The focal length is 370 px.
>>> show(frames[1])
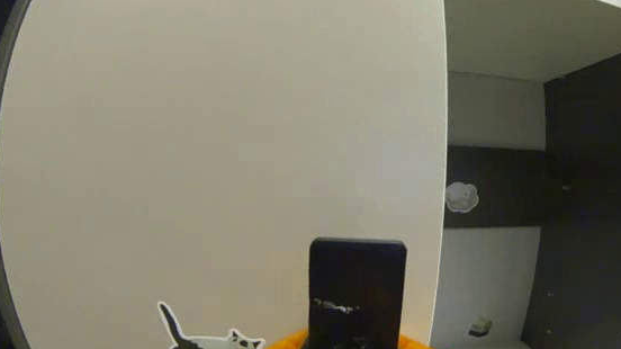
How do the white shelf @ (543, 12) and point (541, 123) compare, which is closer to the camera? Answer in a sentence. The nearer one is the white shelf @ (543, 12).
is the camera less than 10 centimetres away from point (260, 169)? nope
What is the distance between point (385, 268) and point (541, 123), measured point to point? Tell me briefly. About 42.3 centimetres.
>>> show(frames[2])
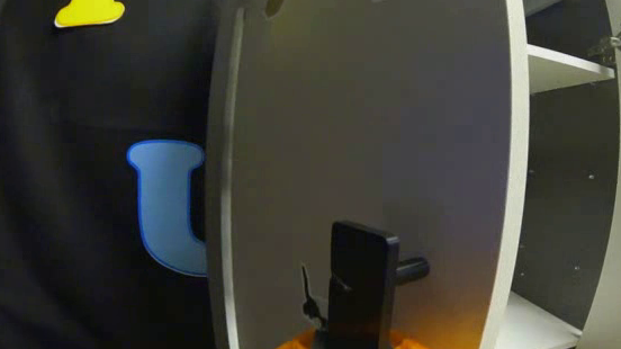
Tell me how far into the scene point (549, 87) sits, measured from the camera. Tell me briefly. Around 44.6 centimetres.
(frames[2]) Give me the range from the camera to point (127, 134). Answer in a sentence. I'd estimate 62.2 centimetres.
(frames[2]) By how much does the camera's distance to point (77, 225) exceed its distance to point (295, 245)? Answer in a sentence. It's 39.9 centimetres deeper.
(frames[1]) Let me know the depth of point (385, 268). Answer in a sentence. Point (385, 268) sits about 11.5 centimetres away.
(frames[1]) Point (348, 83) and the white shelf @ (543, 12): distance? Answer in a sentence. The distance is about 18.8 centimetres.
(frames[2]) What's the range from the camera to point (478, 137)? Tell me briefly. About 11.0 centimetres from the camera.
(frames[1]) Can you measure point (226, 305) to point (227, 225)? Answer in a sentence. The distance is about 4.3 centimetres.
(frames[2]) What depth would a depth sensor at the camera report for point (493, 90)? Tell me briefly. Somewhere near 10.5 centimetres.
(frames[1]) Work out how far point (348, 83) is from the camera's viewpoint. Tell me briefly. 15.2 centimetres, roughly.
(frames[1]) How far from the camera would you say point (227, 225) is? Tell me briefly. 15.4 centimetres, roughly.
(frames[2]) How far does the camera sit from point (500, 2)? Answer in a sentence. The depth is 9.8 centimetres.
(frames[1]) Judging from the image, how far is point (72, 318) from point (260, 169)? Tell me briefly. Around 15.0 centimetres.
